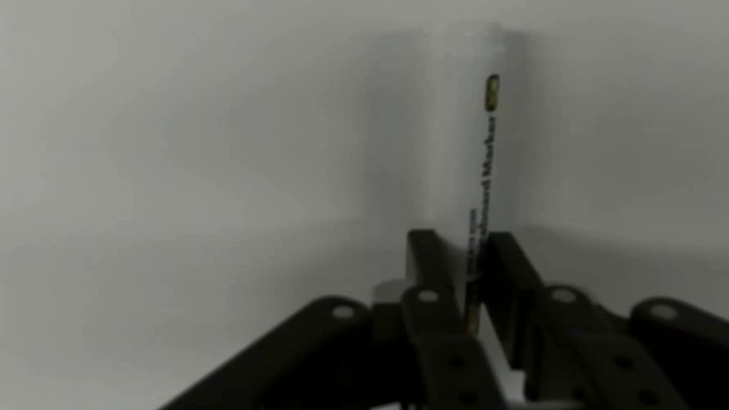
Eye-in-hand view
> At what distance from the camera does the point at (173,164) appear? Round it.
~0.19 m
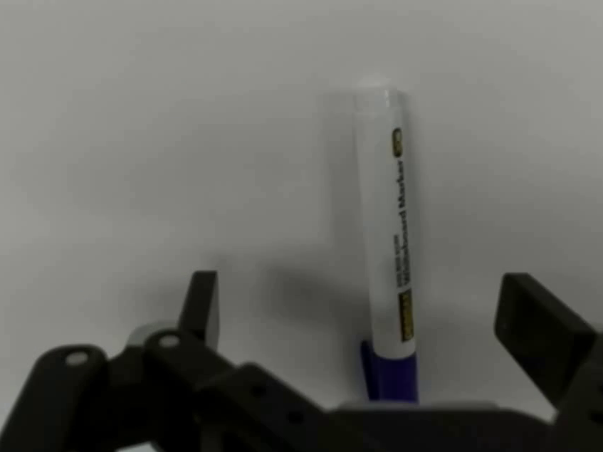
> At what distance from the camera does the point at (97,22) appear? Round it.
~0.17 m
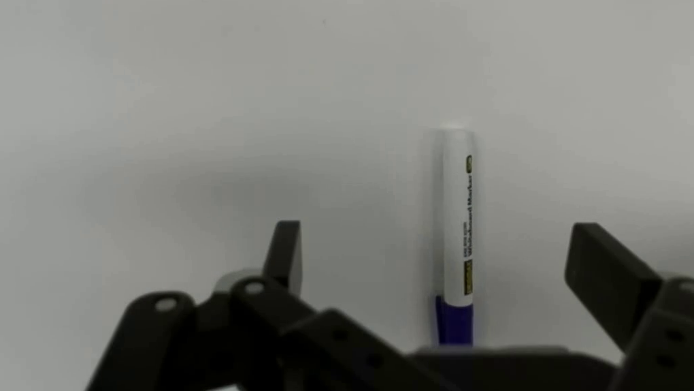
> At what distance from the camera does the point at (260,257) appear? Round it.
~0.28 m
